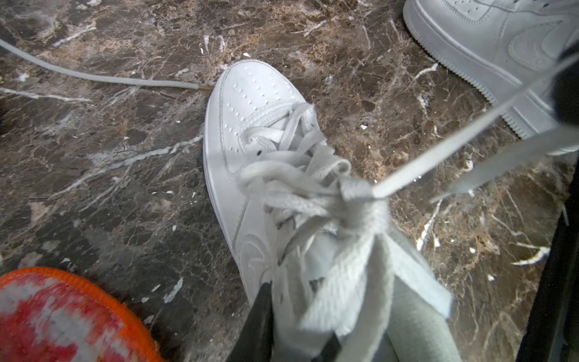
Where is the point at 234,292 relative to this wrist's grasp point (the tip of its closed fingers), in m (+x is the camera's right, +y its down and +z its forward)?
(-0.040, 0.036, 0.065)

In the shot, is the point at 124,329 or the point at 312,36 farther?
the point at 312,36

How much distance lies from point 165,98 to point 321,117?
0.164m

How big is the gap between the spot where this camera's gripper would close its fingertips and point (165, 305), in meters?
0.112

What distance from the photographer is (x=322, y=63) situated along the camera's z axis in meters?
0.255

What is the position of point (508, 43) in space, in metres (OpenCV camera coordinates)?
(0.257, -0.141, 0.232)

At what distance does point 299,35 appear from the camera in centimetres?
26.4

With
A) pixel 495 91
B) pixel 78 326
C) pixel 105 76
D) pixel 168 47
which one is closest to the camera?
pixel 78 326

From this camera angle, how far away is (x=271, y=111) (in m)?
0.148

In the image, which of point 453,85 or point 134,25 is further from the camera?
point 453,85

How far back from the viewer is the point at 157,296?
152mm

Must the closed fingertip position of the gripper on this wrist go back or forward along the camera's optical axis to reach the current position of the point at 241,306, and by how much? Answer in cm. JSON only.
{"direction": "forward", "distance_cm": 6.3}

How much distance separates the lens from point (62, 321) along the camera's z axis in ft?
0.436

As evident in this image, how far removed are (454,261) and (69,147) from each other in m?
0.367

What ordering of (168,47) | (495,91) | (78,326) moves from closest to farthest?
(78,326)
(168,47)
(495,91)

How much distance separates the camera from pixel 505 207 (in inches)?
8.97

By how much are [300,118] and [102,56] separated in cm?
22.4

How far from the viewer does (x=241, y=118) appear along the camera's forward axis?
0.152 meters

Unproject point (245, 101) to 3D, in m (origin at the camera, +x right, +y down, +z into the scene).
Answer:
(-0.030, -0.053, 0.155)

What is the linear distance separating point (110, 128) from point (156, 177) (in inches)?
2.47

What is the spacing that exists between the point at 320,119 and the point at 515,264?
244 mm

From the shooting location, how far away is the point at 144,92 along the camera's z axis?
0.204m

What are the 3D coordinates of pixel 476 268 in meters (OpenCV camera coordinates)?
(0.188, 0.085, 0.199)

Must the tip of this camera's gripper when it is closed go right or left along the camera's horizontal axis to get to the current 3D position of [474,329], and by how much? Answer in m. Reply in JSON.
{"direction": "right", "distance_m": 0.168}

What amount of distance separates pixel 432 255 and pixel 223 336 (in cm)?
19.8

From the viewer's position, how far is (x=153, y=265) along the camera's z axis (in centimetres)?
15.8
